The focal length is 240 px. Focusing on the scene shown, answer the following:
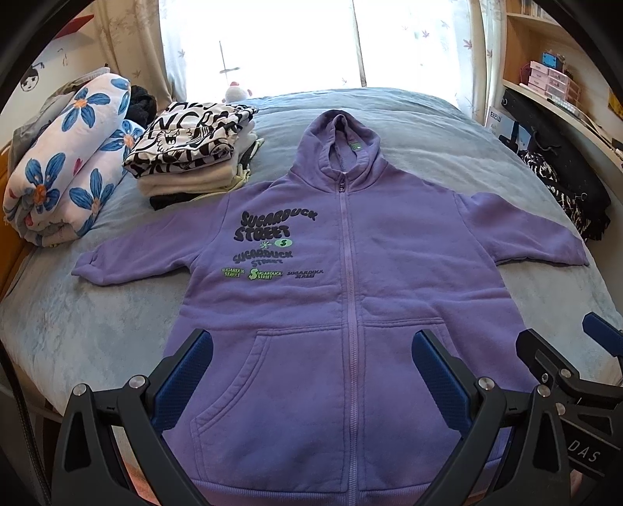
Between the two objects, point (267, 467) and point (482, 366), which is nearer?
point (267, 467)

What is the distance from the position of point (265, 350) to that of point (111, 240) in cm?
50.7

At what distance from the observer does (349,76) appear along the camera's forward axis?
39.07 inches

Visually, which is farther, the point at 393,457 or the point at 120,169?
the point at 120,169

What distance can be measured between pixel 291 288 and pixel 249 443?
0.20 m

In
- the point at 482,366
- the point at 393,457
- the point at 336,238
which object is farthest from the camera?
the point at 336,238

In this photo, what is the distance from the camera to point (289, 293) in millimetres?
315

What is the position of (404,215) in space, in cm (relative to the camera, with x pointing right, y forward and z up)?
(16.6, 39.7, 8.6)

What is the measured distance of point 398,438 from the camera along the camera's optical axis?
172 millimetres

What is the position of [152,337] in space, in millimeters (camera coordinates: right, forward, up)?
(-234, 286, -108)

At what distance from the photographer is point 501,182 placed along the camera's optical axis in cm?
46.4

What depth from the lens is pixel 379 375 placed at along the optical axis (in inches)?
8.82

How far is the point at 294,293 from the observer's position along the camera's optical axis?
0.32m

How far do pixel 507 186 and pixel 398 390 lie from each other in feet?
1.97

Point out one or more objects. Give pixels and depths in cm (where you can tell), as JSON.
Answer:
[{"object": "bed", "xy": [78, 331]}, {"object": "plush toy", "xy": [236, 93], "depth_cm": 106.8}, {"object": "purple hoodie", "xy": [351, 296], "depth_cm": 30.3}]

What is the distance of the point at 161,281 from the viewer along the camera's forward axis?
0.35 metres

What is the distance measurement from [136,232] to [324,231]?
434mm

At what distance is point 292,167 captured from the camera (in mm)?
474
